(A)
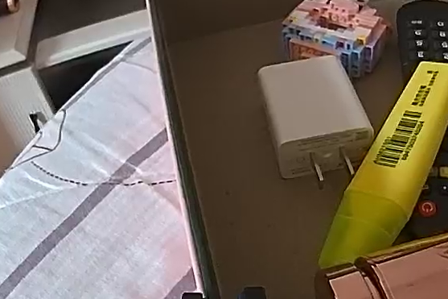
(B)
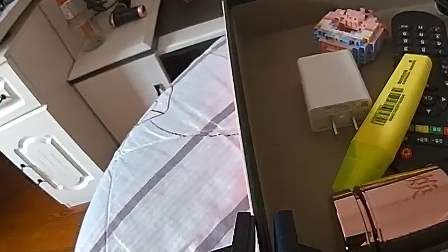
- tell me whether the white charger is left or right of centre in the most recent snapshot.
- right
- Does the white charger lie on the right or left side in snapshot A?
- right
